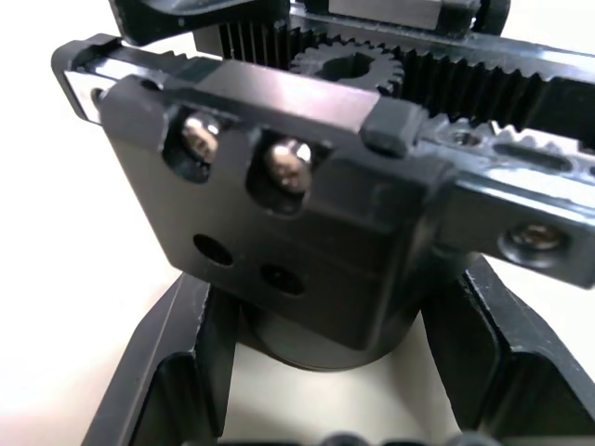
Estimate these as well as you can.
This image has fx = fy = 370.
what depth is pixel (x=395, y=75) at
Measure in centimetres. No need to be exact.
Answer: 5cm.
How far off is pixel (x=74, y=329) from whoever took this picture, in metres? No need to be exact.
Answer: 0.09m.
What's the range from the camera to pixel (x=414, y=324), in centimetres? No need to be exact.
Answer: 9cm.
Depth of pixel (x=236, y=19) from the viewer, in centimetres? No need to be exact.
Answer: 6cm.
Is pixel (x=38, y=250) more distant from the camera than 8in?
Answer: No.
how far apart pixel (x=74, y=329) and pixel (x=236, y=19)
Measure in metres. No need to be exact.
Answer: 0.08m.
